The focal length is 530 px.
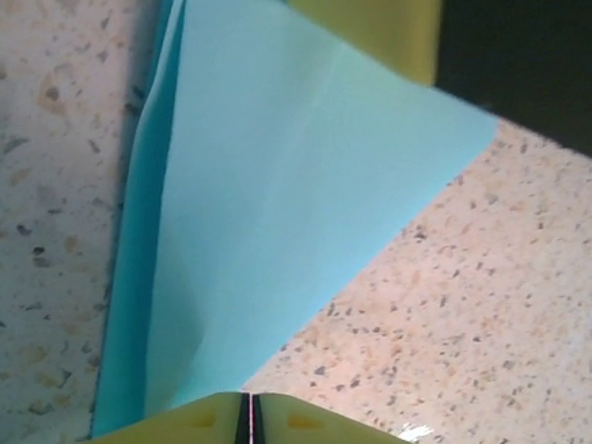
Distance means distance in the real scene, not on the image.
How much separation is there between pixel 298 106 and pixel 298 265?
0.033 metres

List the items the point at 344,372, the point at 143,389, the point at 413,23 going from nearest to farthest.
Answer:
the point at 413,23
the point at 143,389
the point at 344,372

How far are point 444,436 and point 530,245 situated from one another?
0.205 ft

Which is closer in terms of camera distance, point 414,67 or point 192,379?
point 414,67

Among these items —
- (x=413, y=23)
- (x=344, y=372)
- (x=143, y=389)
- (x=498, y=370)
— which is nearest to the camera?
(x=413, y=23)

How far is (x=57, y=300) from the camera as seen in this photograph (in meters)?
0.084

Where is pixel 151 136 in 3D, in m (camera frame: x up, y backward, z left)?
(0.015, -0.089, 0.025)

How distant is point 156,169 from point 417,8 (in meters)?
0.048

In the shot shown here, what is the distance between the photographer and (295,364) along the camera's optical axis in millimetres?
118

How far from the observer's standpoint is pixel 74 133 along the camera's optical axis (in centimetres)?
8.1

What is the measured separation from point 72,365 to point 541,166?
5.50 inches

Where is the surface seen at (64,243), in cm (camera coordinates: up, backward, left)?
(-0.4, -8.3, 3.8)

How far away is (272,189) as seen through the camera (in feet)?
0.348

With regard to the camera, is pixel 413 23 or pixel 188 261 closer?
pixel 413 23

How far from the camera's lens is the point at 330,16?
88 millimetres

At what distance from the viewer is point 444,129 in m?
0.134

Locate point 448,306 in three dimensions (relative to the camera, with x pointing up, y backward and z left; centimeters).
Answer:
(-2.3, -14.8, -4.1)

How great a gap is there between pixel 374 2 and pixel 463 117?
0.218ft

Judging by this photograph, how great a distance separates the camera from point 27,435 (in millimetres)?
84

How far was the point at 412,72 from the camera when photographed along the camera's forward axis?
0.250 ft

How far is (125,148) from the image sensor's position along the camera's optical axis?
0.284ft

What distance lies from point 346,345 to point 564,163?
0.311 feet
